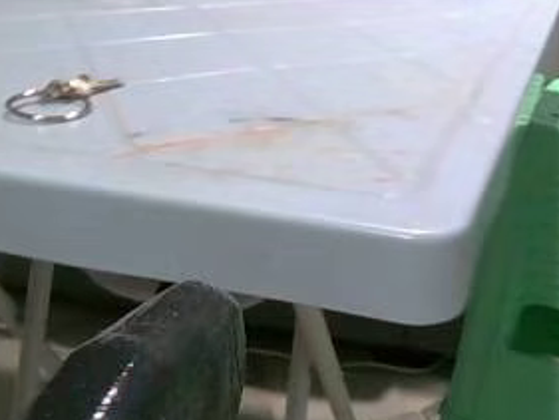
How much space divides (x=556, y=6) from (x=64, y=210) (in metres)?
0.560

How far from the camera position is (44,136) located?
40.8 centimetres

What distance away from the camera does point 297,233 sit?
32.8 centimetres

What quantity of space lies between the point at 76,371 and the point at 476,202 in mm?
275

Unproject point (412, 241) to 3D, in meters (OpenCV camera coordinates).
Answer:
(0.052, 0.012, 0.311)

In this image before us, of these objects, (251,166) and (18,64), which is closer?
(251,166)

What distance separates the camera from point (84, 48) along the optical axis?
56.3 cm

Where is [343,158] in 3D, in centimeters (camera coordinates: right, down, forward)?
(3.0, -2.4, 37.7)

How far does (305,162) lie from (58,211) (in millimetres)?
108

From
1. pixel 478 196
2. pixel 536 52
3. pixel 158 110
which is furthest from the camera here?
pixel 536 52

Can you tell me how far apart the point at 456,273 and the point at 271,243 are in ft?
0.250

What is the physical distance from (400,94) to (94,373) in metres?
0.416

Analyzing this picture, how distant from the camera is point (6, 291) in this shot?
38.22 inches

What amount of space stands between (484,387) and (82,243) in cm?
67.4

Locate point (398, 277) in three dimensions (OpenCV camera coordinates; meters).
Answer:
(0.047, 0.027, 0.317)

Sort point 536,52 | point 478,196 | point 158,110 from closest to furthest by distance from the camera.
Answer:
point 478,196
point 158,110
point 536,52

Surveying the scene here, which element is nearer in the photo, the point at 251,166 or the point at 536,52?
the point at 251,166

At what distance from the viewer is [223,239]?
341 mm

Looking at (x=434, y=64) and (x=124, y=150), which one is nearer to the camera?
(x=124, y=150)

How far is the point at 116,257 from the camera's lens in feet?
1.194

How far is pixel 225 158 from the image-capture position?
0.378 m

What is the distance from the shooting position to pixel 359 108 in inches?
17.64

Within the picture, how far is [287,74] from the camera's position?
514 millimetres
